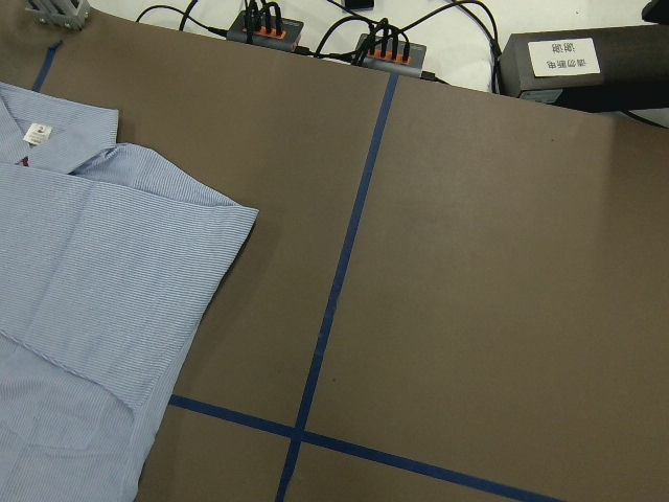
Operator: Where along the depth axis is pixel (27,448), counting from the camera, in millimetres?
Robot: Looks like 460 mm.
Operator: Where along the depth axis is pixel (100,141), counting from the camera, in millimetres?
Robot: Looks like 536 mm.
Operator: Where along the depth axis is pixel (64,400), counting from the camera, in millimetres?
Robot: Looks like 468 mm.
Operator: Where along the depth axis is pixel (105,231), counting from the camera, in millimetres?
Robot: Looks like 515 mm.
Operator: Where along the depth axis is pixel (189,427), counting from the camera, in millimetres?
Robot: Looks like 464 mm.
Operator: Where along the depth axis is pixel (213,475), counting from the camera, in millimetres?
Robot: Looks like 452 mm.
